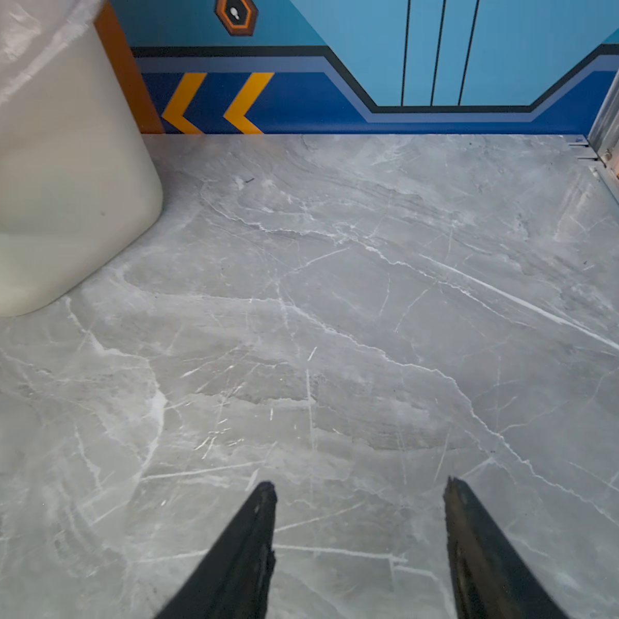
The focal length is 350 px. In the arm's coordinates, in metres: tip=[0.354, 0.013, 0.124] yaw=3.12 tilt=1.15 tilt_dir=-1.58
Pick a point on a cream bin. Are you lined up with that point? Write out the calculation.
Cream bin: at (11, 187)
Going straight down, the gripper lands at: (360, 547)
Gap right in the picture ≈ -0.221 m
Gap up in the picture ≈ 0.173 m
Picture right, in the arm's axes = (cos(yaw), sin(yaw)) = (cos(3.12), sin(3.12)) = (-1.000, 0.022)
Picture up, in the arm's axes = (-sin(yaw), cos(yaw)) = (-0.022, -1.000)
Move = gap right × picture right + gap up × picture up = -0.221 × (-1.000, 0.022) + 0.173 × (-0.022, -1.000) = (0.217, -0.178) m
Goal = tip + move = (0.354, 0.013) + (0.217, -0.178) = (0.571, -0.165) m
Length of the move = √(0.217² + (-0.178)²) = 0.281 m
Lined up (within 0.02 m)? 0.281 ≥ 0.02, so no
